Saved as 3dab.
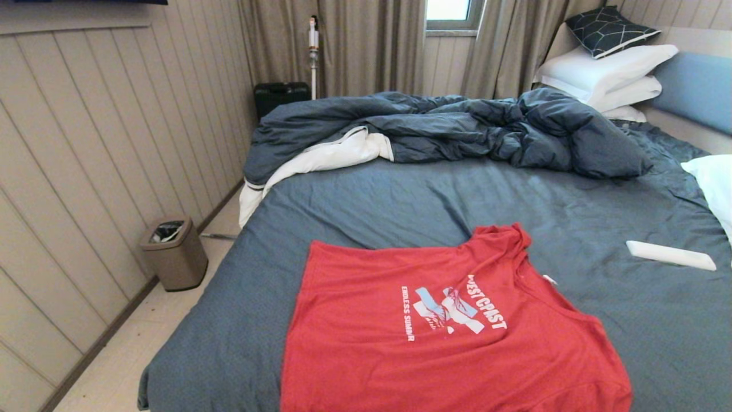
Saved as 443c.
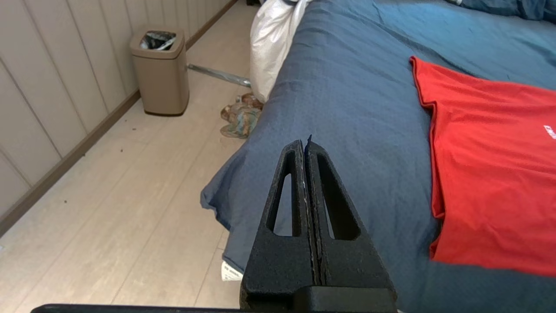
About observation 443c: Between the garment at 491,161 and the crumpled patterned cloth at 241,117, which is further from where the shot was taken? crumpled patterned cloth
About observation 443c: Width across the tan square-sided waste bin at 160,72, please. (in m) 0.177
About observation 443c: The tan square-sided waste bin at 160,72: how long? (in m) 0.324
